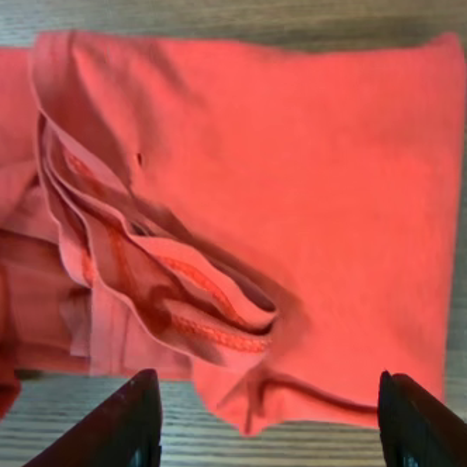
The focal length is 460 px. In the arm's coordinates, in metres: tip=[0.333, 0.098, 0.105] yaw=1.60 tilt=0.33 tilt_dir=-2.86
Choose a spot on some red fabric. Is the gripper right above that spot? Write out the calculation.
Red fabric: pixel (130, 204)
Where the gripper would land: (298, 292)
Error right in the picture ≈ -0.068 m
Error up in the picture ≈ 0.033 m
Picture right, in the arm's axes = (cos(yaw), sin(yaw)) = (cos(1.60), sin(1.60)) = (-0.029, 1.000)
Picture up, in the arm's axes = (-sin(yaw), cos(yaw)) = (-1.000, -0.029)
Move = error right × picture right + error up × picture up = -0.068 × (-0.029, 1.000) + 0.033 × (-1.000, -0.029) = (-0.031, -0.069) m
Goal = tip + move = (0.333, 0.098) + (-0.031, -0.069) = (0.302, 0.029) m
Length of the move = √((-0.031)² + (-0.069)²) = 0.076 m
Lined up (within 0.02 m)? 0.076 ≥ 0.02, so no
